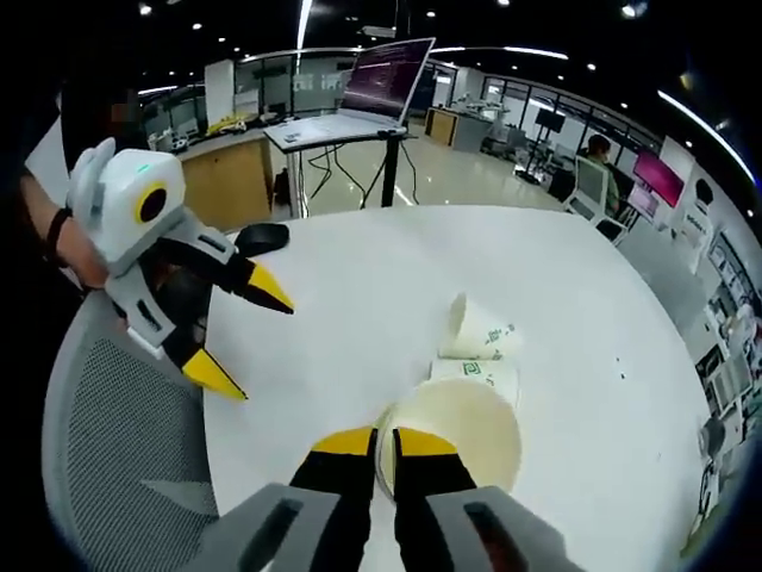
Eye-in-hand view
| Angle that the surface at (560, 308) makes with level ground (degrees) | 0 |
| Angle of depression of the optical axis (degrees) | 45 |
